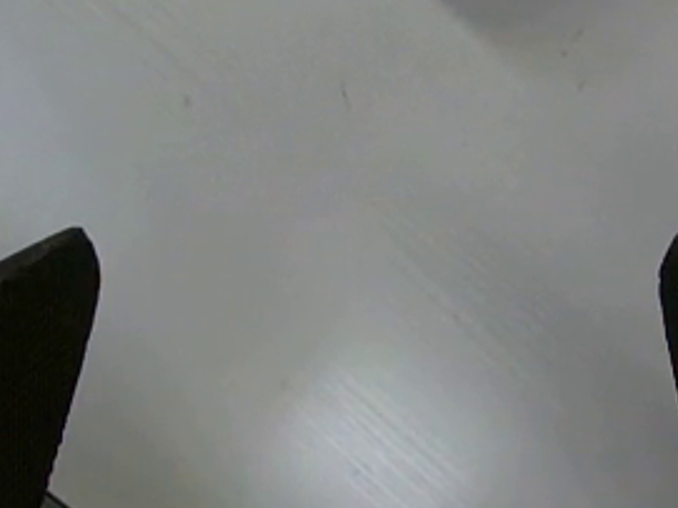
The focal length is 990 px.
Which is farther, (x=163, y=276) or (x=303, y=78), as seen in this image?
(x=163, y=276)

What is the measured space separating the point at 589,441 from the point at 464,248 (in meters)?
0.11

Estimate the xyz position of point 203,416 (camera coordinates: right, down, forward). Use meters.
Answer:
(-0.064, 0.076, 0.492)

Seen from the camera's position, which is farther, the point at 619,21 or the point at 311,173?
the point at 311,173

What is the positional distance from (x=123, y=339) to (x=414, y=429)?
14.5cm

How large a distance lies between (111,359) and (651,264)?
26.0 centimetres

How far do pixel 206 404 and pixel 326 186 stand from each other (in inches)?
4.80

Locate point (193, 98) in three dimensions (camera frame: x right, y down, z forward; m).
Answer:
(-0.066, -0.071, 0.451)

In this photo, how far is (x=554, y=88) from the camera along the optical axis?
0.43 m

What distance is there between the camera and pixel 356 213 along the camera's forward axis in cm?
45.8

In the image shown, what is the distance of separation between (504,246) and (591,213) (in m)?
0.04

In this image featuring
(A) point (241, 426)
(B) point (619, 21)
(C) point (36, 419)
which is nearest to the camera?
(C) point (36, 419)

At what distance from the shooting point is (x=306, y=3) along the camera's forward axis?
1.425ft

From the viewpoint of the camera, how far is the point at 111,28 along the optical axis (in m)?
0.45

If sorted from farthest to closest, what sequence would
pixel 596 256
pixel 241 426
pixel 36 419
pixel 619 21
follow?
pixel 241 426 → pixel 596 256 → pixel 619 21 → pixel 36 419

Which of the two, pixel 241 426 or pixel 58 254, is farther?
pixel 241 426

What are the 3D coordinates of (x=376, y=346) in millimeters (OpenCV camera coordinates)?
(19, 43, 475)

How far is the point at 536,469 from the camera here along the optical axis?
48.4cm

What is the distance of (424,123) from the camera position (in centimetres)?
44.4

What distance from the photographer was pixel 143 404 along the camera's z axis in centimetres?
49.3

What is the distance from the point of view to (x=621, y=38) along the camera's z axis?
0.43 metres

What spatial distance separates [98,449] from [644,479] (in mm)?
264

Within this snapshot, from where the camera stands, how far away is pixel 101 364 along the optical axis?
0.49 metres
